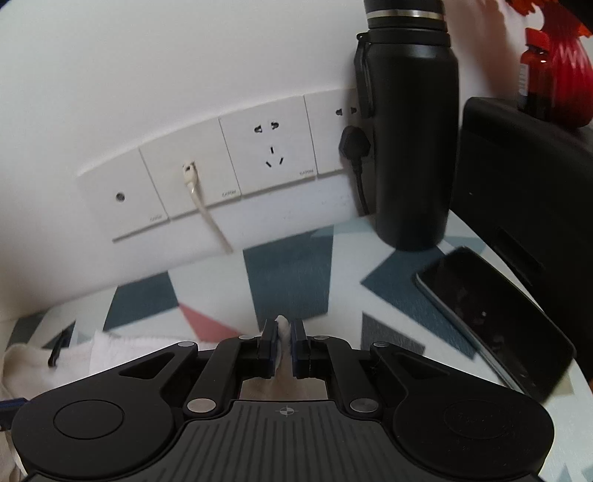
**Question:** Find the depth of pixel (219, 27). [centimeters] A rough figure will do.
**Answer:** 19

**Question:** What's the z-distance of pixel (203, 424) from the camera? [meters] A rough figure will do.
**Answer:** 0.05

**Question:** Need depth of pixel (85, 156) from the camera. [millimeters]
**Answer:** 232

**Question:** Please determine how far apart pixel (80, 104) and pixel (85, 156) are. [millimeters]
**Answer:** 58

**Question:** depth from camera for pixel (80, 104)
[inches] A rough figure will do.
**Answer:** 8

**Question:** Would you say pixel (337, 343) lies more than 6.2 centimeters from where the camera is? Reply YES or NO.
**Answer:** YES

